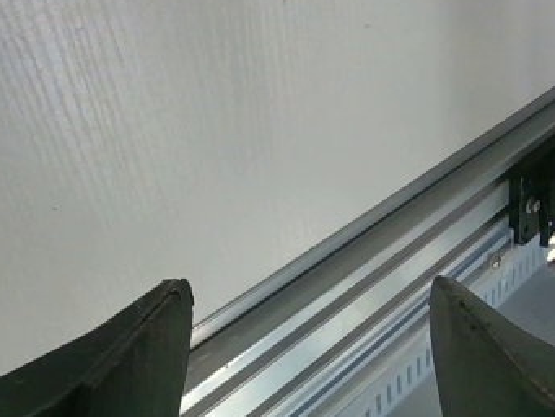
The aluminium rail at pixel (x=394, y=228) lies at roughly 39 cm from the camera.
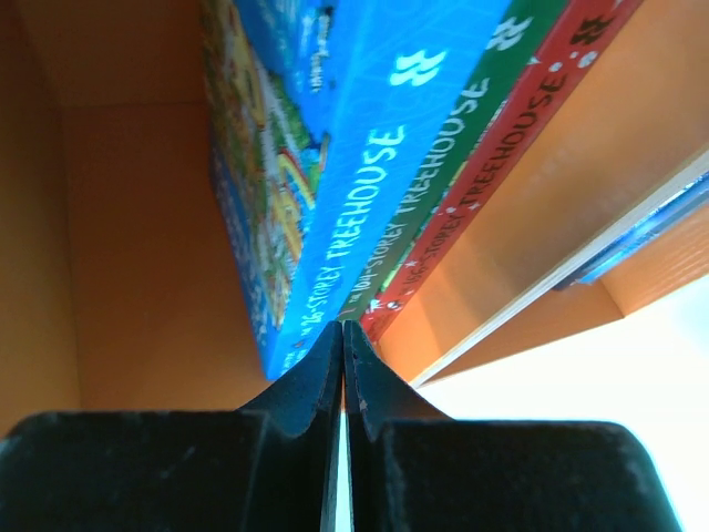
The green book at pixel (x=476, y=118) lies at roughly 10 cm from the camera.
